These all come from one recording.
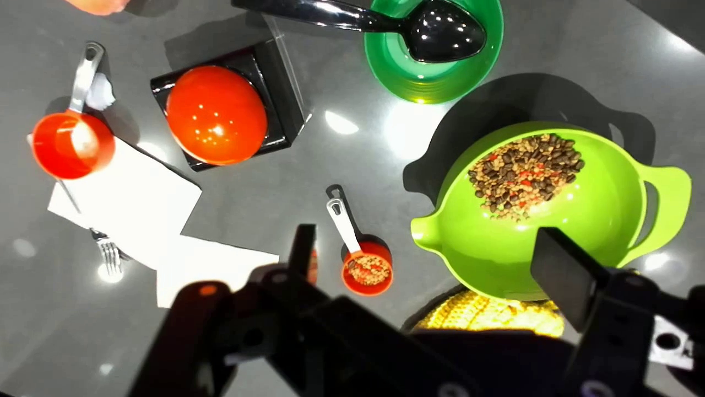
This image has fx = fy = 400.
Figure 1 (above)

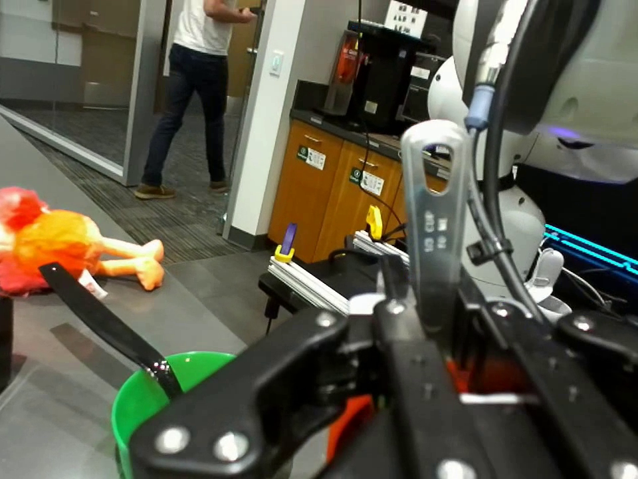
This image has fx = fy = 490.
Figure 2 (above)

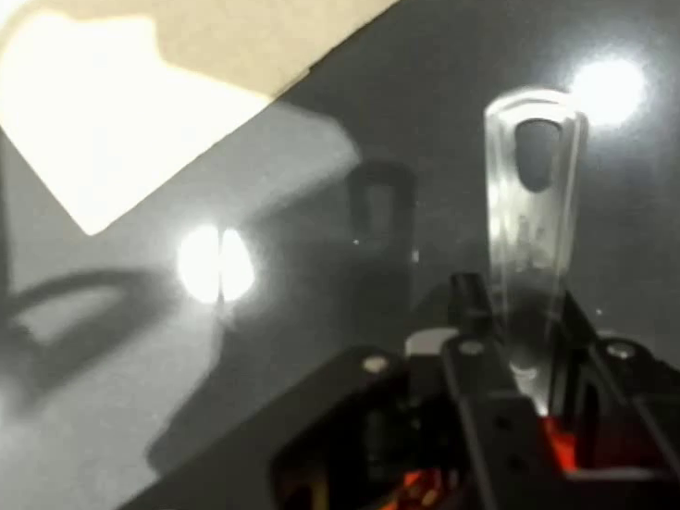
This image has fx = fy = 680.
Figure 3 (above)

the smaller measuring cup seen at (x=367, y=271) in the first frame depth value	50.1 cm
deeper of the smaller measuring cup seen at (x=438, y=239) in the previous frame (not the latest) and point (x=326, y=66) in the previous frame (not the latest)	point (x=326, y=66) in the previous frame (not the latest)
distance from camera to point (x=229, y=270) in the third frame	21.5 cm
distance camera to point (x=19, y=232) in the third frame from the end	54.7 cm
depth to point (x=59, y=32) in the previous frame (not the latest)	477.7 cm
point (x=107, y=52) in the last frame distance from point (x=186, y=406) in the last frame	11.2 cm
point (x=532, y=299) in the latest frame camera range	14.9 cm
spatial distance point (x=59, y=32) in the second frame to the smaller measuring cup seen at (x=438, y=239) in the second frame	564.4 cm
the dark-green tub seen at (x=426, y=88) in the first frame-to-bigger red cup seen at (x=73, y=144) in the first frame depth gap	7.6 cm
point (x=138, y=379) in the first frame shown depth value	7.9 cm
